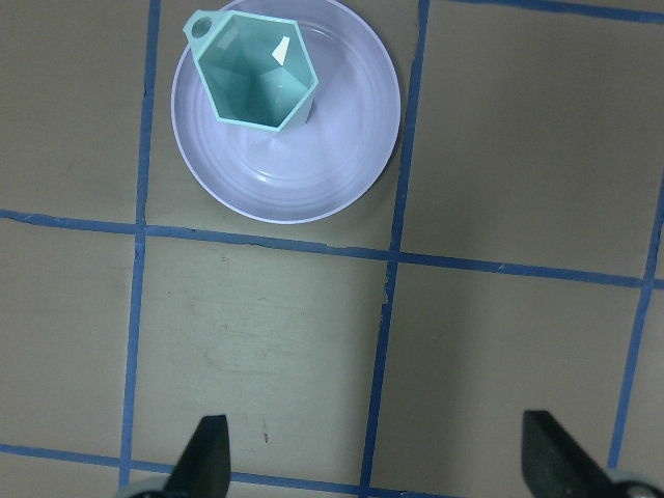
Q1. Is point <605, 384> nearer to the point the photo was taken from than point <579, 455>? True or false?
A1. false

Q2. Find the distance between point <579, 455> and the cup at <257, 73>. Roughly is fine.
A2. 398 millimetres

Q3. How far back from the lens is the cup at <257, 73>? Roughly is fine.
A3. 430 millimetres

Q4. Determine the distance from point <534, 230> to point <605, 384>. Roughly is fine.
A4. 168 millimetres

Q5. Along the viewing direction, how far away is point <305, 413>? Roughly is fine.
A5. 478 millimetres

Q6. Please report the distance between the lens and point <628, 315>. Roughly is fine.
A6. 460 millimetres

